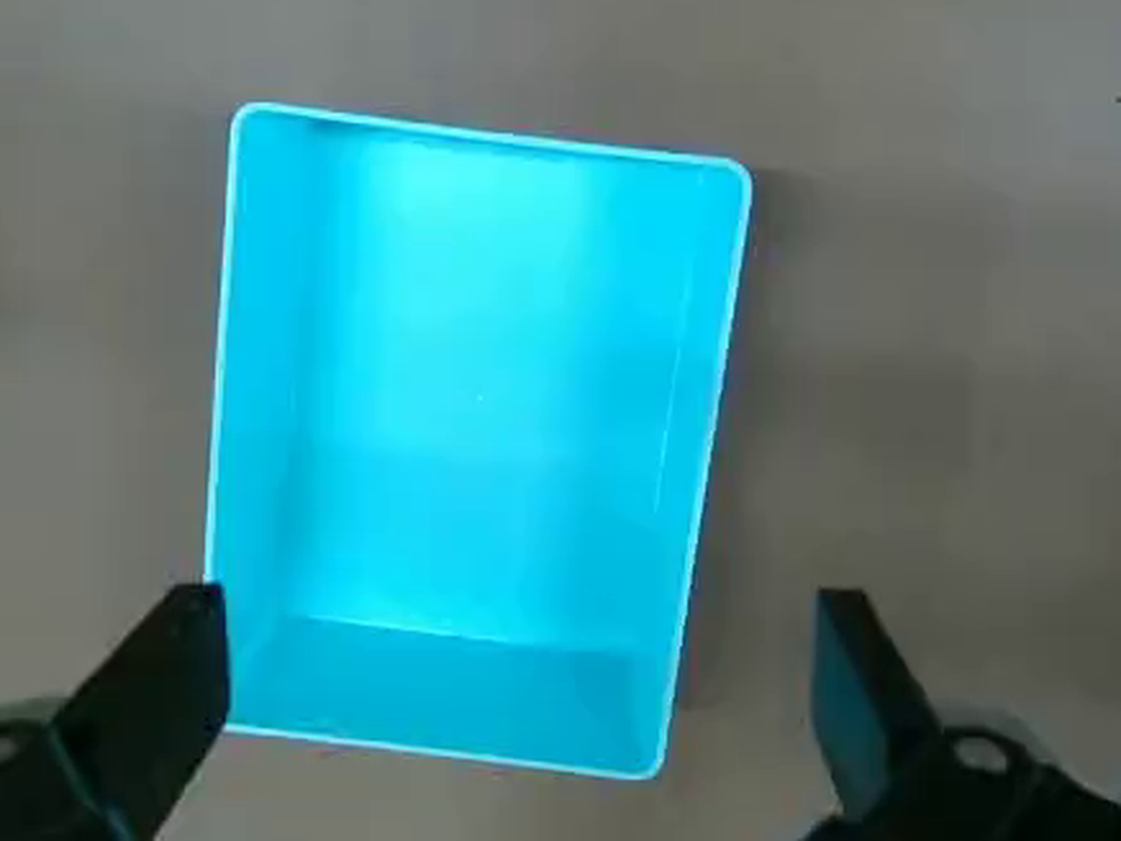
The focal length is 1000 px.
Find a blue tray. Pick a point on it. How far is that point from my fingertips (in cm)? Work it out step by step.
Where the fingertips would meet: pixel (526, 603), depth ≈ 15.6 cm
Blue tray: pixel (468, 362), depth ≈ 57.3 cm
Forward = object depth - fingertip depth = 57.3 - 15.6 = 41.7 cm
Right of the fingertips ≈ -5.5 cm
Down from the fingertips ≈ -0.4 cm
Total distance = sqrt(forward^2 + right^2 + down^2) = sqrt(41.7^2 + (-5.5)^2 + (-0.4)^2) = 42.1 cm
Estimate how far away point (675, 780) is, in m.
0.619
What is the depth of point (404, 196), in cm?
55.7
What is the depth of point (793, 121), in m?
0.548
